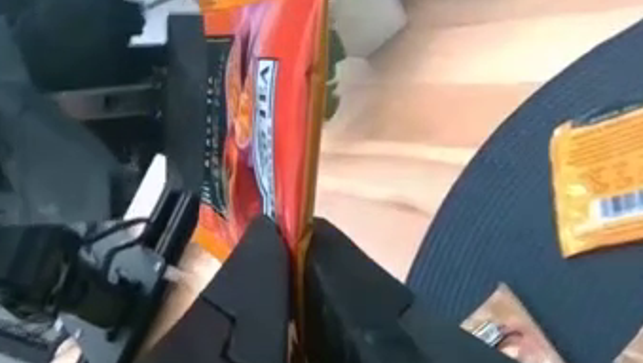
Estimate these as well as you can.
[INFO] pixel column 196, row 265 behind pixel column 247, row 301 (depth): 0.508 m
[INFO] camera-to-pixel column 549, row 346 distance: 0.305 m
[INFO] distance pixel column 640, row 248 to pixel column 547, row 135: 0.086 m
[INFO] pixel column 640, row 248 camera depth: 0.298 m
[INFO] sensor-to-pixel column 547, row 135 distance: 0.361 m
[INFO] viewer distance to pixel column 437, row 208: 0.398 m
